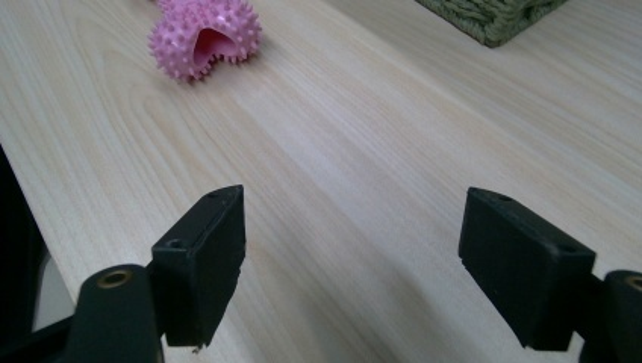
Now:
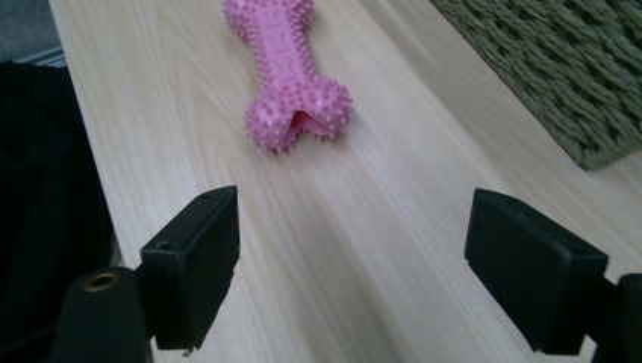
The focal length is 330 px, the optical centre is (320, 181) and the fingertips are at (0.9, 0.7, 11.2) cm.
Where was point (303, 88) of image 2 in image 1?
[205, 7]
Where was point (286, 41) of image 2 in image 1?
out of view
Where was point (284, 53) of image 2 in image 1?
out of view
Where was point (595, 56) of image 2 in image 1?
out of view
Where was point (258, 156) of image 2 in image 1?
[174, 90]
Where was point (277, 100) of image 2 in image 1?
[180, 20]
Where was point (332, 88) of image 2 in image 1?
[233, 3]
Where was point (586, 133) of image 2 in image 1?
[480, 8]
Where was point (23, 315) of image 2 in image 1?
out of view
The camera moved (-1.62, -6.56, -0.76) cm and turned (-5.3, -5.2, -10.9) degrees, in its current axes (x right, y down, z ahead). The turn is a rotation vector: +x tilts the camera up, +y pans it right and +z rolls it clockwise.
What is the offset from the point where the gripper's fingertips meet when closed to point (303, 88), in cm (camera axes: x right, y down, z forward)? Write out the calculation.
Same point in image 1: (205, 7)
Lens distortion: small
With the camera's turn undone = (205, 7) rotated by (5.3, 5.2, 10.9) degrees = (271, -46)
Parallax in y = -46 - 88 = -134 px
Pixels from centre = -46 - 181 = -227 px
Depth = (focal length · move down - pixels from centre · move ahead) / parallax = (330 · (-6.56) - (-227) · (-0.76)) / (-134) = (-2164.8 - 172.52) / (-134) = -2337.32 / (-134) = 17.4 cm
Right of the camera = (x - centre x) · depth / focal length = (303 - 320) · 17.4 / 330 = -0.9 cm
Down from the camera = (y - centre y) · depth / focal length = (88 - 181) · 17.4 / 330 = -4.9 cm
From the fingertips = (right, down, depth) - fingertips = (-0.9, -4.9, 17.4) - (0.9, 0.7, 11.2) = (-1.8, -5.6, 6.2) cm
Between the fingers? no
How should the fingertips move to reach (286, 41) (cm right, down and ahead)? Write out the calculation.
Same point in image 1: out of view, so can't triangulate
Depth by eye ≈ 18.8 cm
Right of the camera = (x - centre x) · depth / focal length = (286 - 320) · 18.8 / 330 = -1.9 cm
Down from the camera = (y - centre y) · depth / focal length = (41 - 181) · 18.8 / 330 = -8.0 cm
From the fingertips = (right, down, depth) - fingertips = (-1.9, -8.0, 18.8) - (0.9, 0.7, 11.2) = (-2.8, -8.7, 7.6) cm
Between the fingers? no
